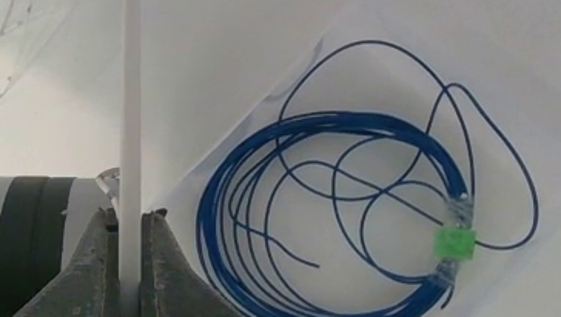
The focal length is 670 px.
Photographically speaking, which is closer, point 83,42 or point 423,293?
point 423,293

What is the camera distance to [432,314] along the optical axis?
38.0cm

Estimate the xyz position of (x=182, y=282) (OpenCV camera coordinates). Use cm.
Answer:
(-1.5, 1.9, 10.1)

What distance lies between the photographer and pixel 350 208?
388 mm

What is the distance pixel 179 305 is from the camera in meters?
0.091

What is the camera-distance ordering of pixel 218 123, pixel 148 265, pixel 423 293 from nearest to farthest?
pixel 148 265 < pixel 423 293 < pixel 218 123

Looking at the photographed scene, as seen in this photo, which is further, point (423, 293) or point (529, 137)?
point (529, 137)

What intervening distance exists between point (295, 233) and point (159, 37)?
0.146 m

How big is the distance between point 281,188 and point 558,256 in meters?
0.149

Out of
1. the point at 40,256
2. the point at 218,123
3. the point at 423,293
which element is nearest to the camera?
the point at 40,256

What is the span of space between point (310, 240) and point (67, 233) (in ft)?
0.775

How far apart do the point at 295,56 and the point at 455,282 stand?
155 mm

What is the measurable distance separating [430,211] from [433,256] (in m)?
0.024

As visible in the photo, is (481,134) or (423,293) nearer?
(423,293)

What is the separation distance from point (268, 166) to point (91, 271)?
0.291 m

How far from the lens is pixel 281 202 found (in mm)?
387

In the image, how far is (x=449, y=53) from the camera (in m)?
0.414

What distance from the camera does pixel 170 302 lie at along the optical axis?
0.301ft

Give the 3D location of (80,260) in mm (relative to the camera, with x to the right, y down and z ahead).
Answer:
(-33, 17, 106)

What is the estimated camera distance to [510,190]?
0.398m

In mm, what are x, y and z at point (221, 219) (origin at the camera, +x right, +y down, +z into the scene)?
(-35, 35, 382)

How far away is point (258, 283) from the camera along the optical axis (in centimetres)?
37.6

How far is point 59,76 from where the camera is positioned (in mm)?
401
